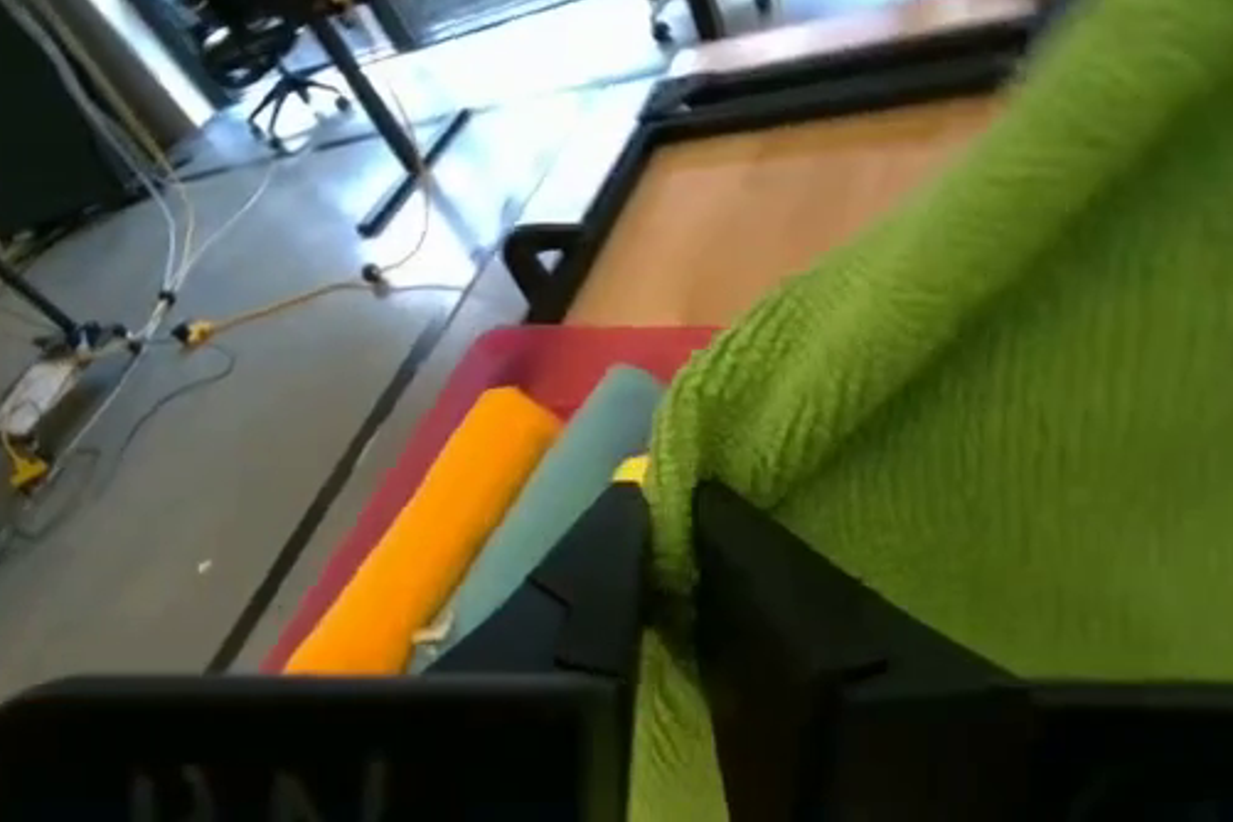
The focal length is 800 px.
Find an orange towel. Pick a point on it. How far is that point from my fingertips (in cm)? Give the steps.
Where the fingertips would meet: at (674, 525), depth: about 11.0 cm
Orange towel: at (409, 574), depth: about 41.4 cm
Forward = object depth - fingertip depth = 41.4 - 11.0 = 30.4 cm
Right of the fingertips: about -10.9 cm
Down from the fingertips: about 7.9 cm
Distance = sqrt(forward^2 + right^2 + down^2) = sqrt(30.4^2 + (-10.9)^2 + 7.9^2) = 33.2 cm
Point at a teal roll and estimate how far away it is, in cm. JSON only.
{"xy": [601, 441], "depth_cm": 43.5}
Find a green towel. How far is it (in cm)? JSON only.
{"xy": [1044, 404], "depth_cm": 11.6}
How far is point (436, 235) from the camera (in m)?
2.71
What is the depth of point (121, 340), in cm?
303.9
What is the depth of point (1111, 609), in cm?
12.2
